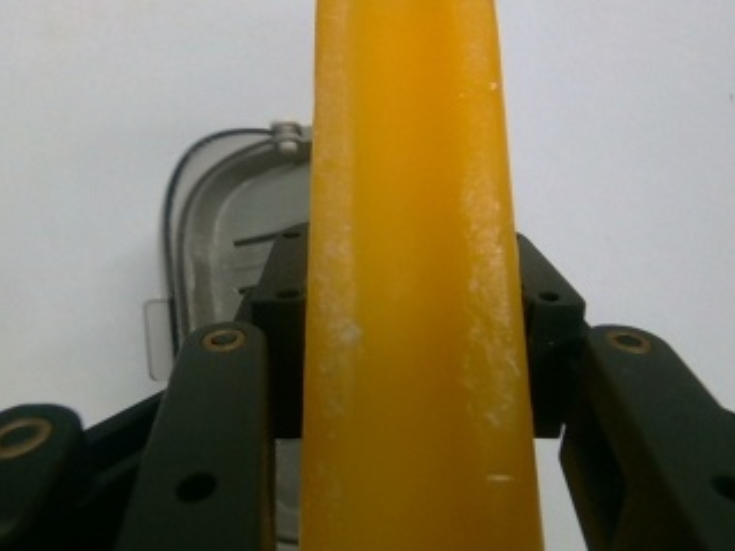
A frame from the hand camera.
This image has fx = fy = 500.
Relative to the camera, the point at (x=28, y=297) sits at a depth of 18 cm.
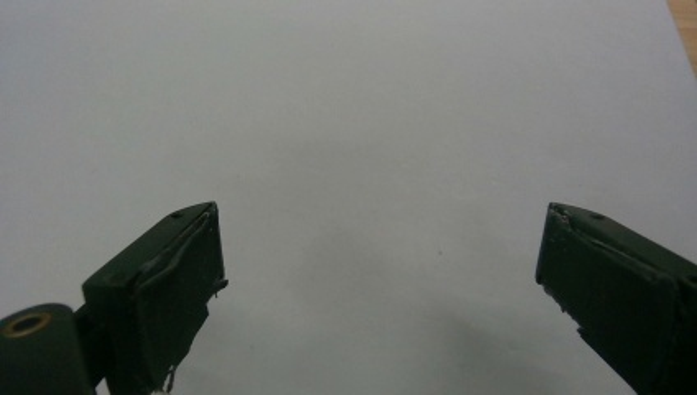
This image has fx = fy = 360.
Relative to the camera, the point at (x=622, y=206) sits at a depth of 15 cm.
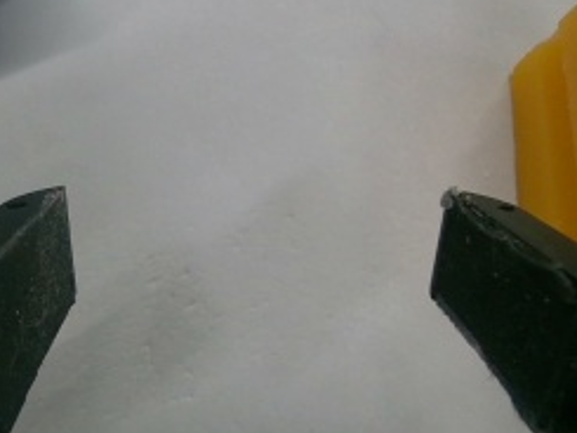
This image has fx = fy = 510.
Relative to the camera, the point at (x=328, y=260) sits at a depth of 16 cm.
